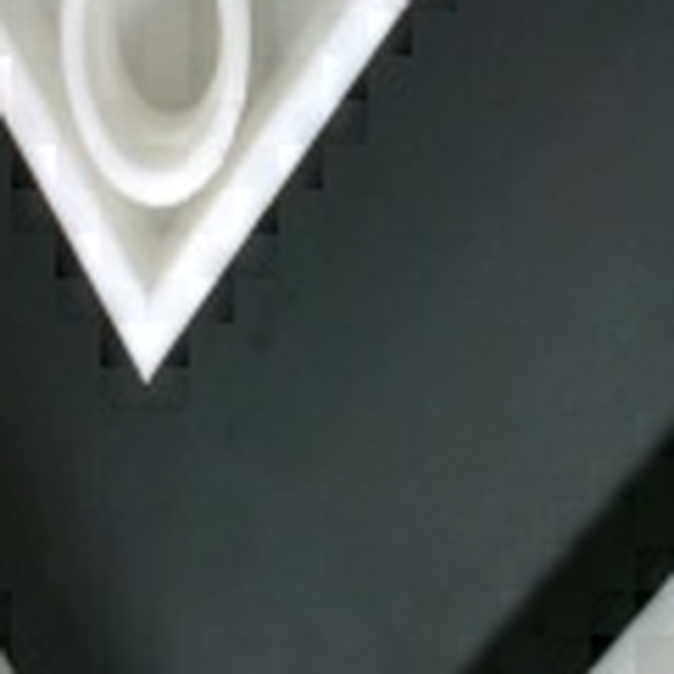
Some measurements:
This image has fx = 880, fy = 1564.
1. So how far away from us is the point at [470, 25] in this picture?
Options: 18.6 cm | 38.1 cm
18.6 cm
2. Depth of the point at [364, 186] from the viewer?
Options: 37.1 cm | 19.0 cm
19.0 cm
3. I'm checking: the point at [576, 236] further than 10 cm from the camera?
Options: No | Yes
Yes
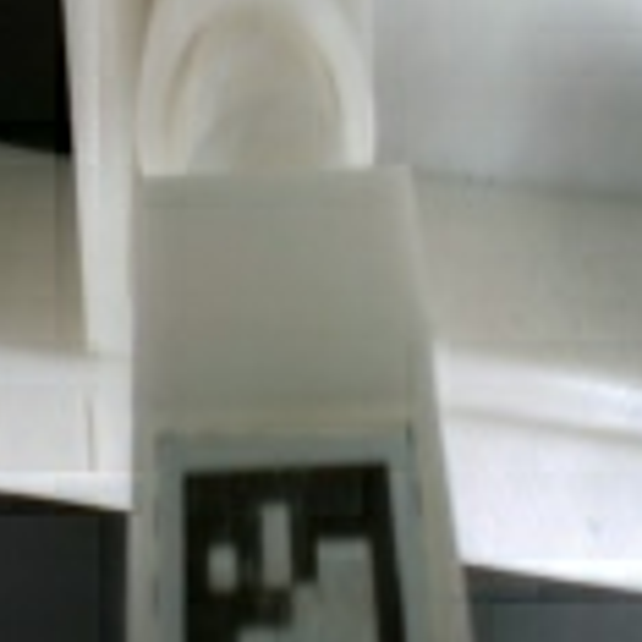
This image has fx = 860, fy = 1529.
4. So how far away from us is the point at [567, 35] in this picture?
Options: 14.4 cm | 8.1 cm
14.4 cm
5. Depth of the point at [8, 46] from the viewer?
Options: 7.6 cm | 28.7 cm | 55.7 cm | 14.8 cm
14.8 cm
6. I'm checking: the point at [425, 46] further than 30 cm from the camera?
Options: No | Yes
No
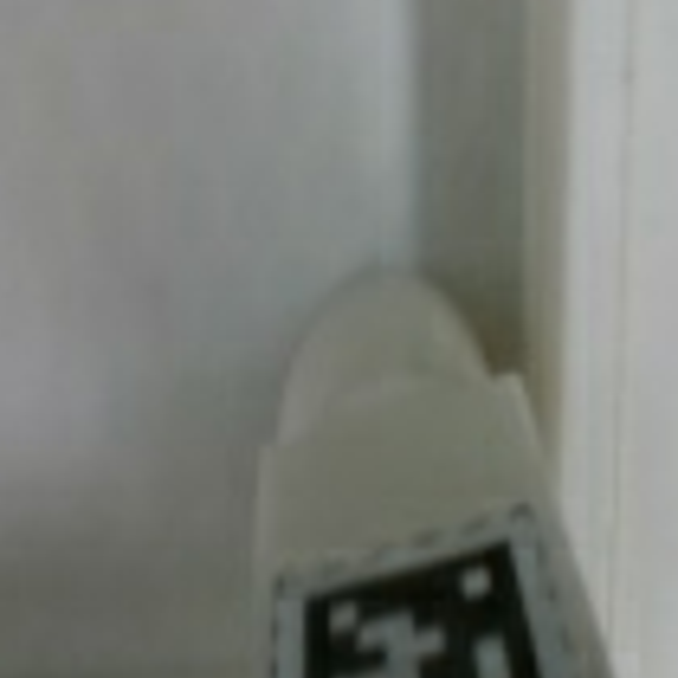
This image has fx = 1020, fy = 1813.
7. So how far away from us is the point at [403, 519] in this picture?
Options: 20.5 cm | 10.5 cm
10.5 cm
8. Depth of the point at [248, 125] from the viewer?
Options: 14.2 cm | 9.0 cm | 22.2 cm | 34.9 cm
14.2 cm
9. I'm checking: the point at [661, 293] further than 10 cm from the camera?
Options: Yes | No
Yes
